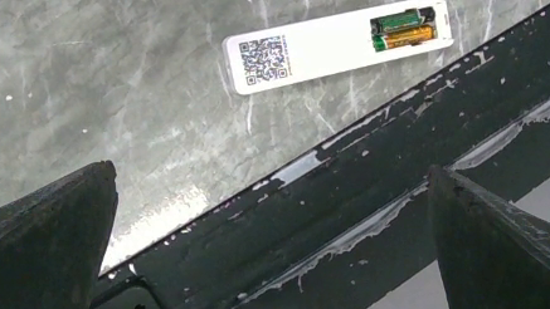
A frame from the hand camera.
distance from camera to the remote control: 0.329 m
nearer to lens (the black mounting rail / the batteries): the batteries
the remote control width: 0.035 m
